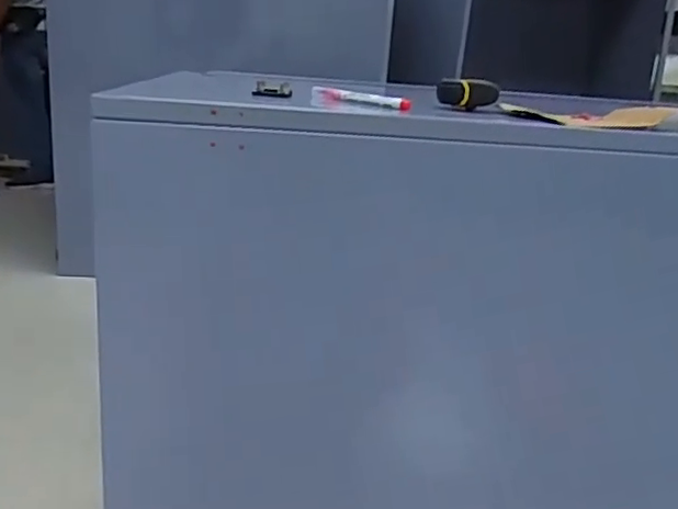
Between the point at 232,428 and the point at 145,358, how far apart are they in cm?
12.4

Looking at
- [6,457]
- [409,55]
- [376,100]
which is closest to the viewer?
[376,100]

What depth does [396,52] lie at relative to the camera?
271.3 centimetres

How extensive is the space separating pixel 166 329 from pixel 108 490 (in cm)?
18.6

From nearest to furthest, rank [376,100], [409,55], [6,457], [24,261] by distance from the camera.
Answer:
[376,100]
[6,457]
[24,261]
[409,55]

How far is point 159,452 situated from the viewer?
711 mm

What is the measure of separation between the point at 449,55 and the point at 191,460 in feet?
6.75

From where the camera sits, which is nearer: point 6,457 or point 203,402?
point 203,402

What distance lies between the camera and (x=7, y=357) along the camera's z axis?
1995 millimetres

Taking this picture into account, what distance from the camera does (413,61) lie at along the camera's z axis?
2.67 m

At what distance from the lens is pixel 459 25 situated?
7.811 ft

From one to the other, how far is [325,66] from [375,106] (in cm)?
214.7

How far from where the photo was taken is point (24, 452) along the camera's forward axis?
1.83m

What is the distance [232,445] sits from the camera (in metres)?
0.73

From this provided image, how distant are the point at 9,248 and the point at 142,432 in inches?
79.61

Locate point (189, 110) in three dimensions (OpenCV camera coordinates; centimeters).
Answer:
(-13.7, -13.2, 60.7)

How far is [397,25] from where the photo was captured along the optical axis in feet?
8.78

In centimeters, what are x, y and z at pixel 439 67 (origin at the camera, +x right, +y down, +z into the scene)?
(38.1, -71.0, 250.8)

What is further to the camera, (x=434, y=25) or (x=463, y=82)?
(x=434, y=25)

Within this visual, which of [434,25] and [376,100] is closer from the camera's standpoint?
[376,100]

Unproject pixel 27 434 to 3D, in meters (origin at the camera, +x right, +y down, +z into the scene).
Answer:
(-0.883, 0.512, 1.877)

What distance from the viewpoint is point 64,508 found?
1.32 m

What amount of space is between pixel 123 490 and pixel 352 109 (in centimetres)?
47.8
